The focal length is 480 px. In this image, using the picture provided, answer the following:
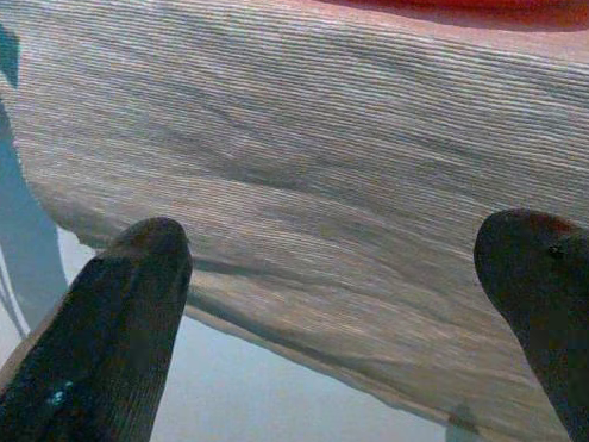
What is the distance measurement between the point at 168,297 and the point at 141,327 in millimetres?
15

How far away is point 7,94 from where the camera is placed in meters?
0.219

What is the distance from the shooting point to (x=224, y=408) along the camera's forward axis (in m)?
0.346

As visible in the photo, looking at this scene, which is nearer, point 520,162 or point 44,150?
point 520,162

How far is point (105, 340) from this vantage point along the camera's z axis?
0.064m

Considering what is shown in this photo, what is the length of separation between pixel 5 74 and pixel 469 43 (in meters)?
0.199

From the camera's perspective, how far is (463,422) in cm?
23.0

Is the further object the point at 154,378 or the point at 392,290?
the point at 392,290

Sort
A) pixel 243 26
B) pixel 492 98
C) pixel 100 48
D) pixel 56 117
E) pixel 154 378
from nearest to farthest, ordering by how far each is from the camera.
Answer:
pixel 154 378 → pixel 492 98 → pixel 243 26 → pixel 100 48 → pixel 56 117

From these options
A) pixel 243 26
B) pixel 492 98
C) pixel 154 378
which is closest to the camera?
pixel 154 378

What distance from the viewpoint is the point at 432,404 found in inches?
9.15

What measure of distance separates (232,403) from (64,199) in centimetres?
17.9

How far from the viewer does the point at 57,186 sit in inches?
9.47

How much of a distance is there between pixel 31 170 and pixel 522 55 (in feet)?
0.740

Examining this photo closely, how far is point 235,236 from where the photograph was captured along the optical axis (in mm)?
218

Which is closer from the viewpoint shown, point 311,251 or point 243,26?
point 243,26

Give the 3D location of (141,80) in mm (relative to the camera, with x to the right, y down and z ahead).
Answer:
(-61, -56, 188)

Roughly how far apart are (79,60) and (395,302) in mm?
164

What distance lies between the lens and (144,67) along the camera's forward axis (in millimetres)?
184

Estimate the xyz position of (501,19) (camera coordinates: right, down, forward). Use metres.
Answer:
(0.067, -0.065, 0.151)

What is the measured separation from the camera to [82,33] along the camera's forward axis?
0.188 meters

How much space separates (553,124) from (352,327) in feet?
0.413

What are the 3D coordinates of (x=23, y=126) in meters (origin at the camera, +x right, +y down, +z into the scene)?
(-0.129, -0.045, 0.226)
